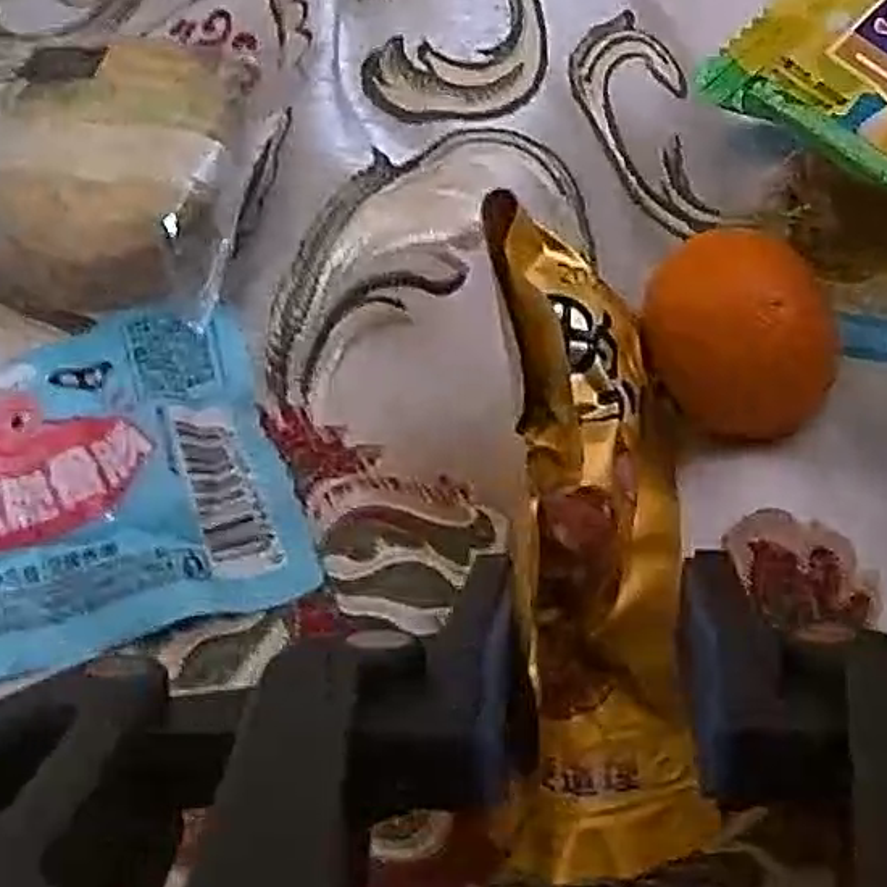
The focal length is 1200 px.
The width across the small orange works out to 3.2 centimeters.
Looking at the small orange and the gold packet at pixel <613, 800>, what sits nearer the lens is the gold packet.
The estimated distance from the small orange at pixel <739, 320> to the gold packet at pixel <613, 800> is 8.9 centimeters.
